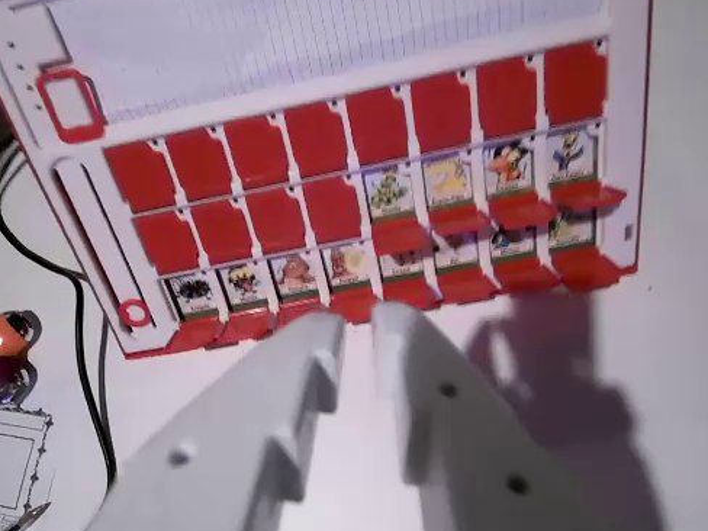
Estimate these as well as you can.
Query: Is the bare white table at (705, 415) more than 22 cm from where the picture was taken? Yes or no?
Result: yes
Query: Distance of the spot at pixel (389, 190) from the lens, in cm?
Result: 27.3 cm
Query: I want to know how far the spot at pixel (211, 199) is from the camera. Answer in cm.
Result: 26.3 cm
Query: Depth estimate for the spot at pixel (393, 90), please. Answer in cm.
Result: 24.5 cm
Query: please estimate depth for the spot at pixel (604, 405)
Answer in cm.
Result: 28.0 cm
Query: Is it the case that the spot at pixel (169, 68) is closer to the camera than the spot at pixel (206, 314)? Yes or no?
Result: yes
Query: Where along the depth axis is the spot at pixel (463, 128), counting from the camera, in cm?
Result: 25.5 cm
